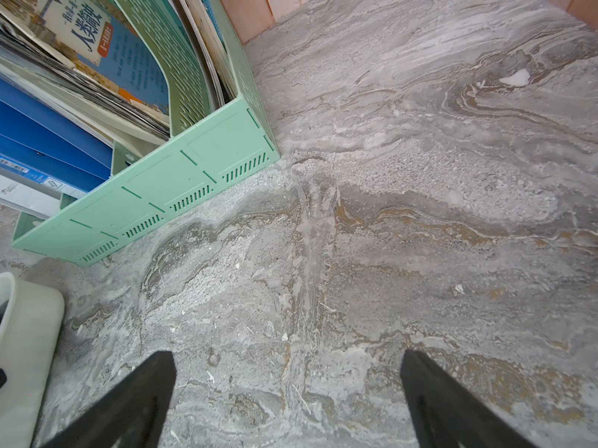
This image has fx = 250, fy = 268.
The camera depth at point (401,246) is 22.0 cm.
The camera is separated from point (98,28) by 26.7 cm.
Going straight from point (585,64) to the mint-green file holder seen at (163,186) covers 41.4 cm.
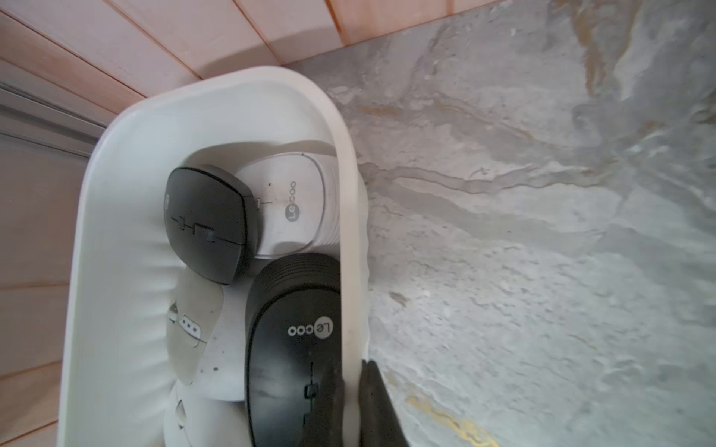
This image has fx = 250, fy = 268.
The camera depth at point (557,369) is 11.9 cm.
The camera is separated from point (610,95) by 12.0 cm.
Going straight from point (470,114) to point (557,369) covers 12.8 cm.
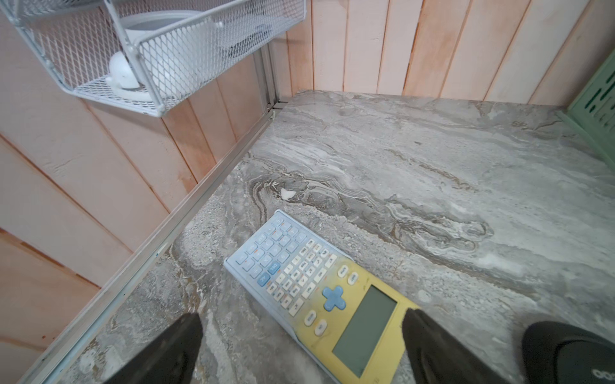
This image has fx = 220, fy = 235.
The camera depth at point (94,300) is 26.4 cm.
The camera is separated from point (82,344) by 18.6 cm.
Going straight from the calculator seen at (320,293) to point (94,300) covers 28.6 cm.
